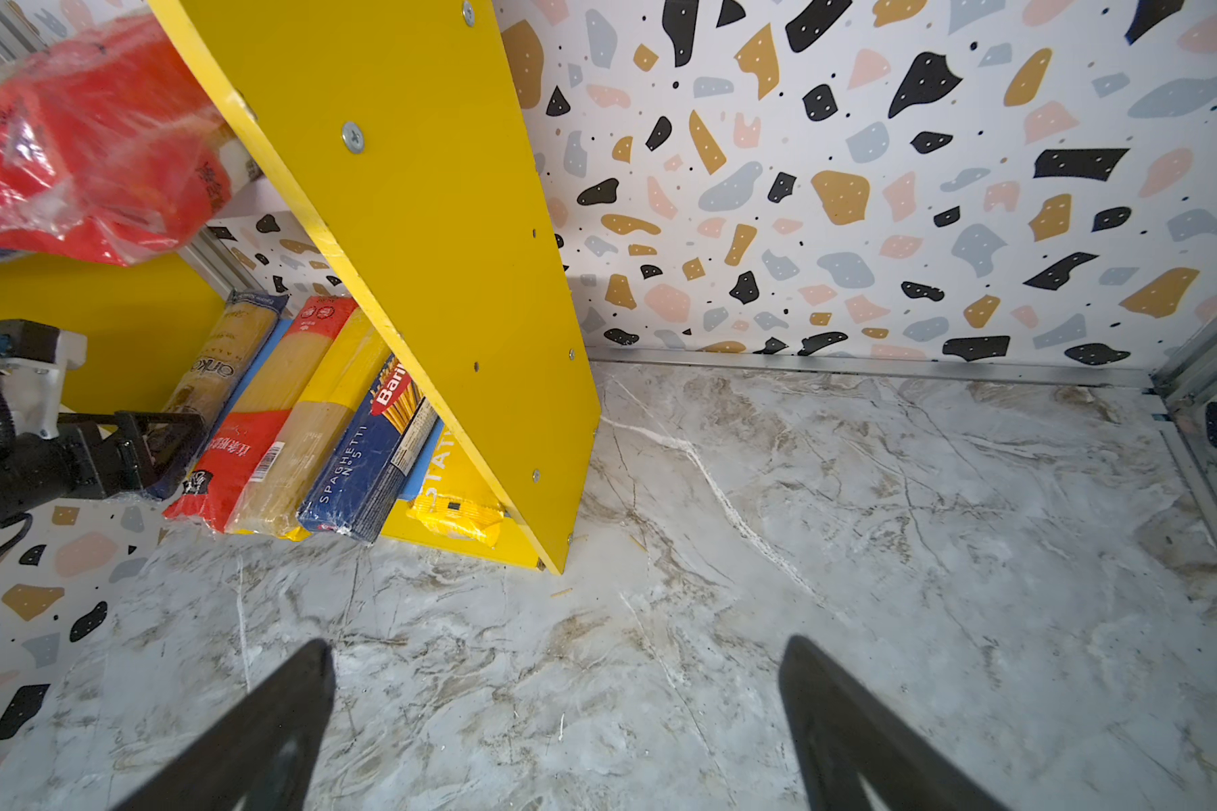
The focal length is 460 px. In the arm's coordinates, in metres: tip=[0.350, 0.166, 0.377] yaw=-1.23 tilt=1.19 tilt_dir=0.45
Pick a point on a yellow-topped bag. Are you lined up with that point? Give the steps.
Yellow-topped bag: at (457, 508)
Going straight down, the gripper lands at: (671, 772)
Gap right in the picture ~ -0.125 m
Gap up in the picture ~ 0.142 m
Picture right, in the arm's axes = (cos(yaw), sin(yaw)) = (cos(-1.23), sin(-1.23)) = (0.334, -0.942)
Picture up, in the arm's axes = (-sin(yaw), cos(yaw)) = (0.942, 0.334)
Move = gap right * picture right + gap up * picture up = -0.125 * (0.334, -0.942) + 0.142 * (0.942, 0.334) = (0.092, 0.165) m
Goal = tip + move = (0.350, 0.166) + (0.092, 0.165) = (0.442, 0.331) m
Distance to move = sqrt(0.092**2 + 0.165**2) = 0.189 m
Lined up (within 0.02 m)? 0.189 >= 0.02, so no
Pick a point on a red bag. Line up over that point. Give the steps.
Red bag: at (119, 159)
Going straight down, the gripper lands at: (671, 772)
Gap right in the picture ~ -0.104 m
Gap up in the picture ~ 0.106 m
Picture right, in the arm's axes = (cos(yaw), sin(yaw)) = (cos(-1.23), sin(-1.23)) = (0.334, -0.942)
Picture up, in the arm's axes = (-sin(yaw), cos(yaw)) = (0.942, 0.334)
Move = gap right * picture right + gap up * picture up = -0.104 * (0.334, -0.942) + 0.106 * (0.942, 0.334) = (0.065, 0.133) m
Goal = tip + move = (0.350, 0.166) + (0.065, 0.133) = (0.415, 0.299) m
Distance to move = sqrt(0.065**2 + 0.133**2) = 0.148 m
Already lined up (within 0.02 m)? 0.148 >= 0.02, so no
